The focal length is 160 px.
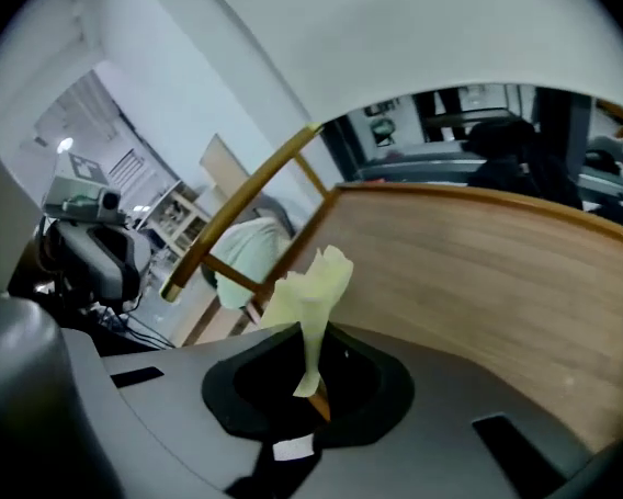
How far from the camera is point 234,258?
68.1cm

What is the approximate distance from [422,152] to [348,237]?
823mm

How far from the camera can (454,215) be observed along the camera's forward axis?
162 millimetres

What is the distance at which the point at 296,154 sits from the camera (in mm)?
264

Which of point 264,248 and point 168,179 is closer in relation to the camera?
point 264,248

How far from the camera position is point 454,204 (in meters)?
0.167

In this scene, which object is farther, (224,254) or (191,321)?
(191,321)

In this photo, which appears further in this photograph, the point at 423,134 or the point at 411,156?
the point at 423,134

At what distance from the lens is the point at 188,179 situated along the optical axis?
5.999 feet

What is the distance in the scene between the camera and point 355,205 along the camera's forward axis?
27.3cm

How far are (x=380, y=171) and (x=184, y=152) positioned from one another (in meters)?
1.573

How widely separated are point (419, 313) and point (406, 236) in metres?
0.095

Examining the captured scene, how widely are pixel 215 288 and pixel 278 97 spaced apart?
0.873 m

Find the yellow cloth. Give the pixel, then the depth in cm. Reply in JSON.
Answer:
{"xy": [314, 286], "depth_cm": 11.4}

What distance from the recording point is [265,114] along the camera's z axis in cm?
46.9

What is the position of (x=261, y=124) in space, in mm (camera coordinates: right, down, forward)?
(-171, -428, 471)

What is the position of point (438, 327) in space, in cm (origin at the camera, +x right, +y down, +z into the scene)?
(11.2, 7.0, 12.0)

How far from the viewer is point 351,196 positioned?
293 millimetres
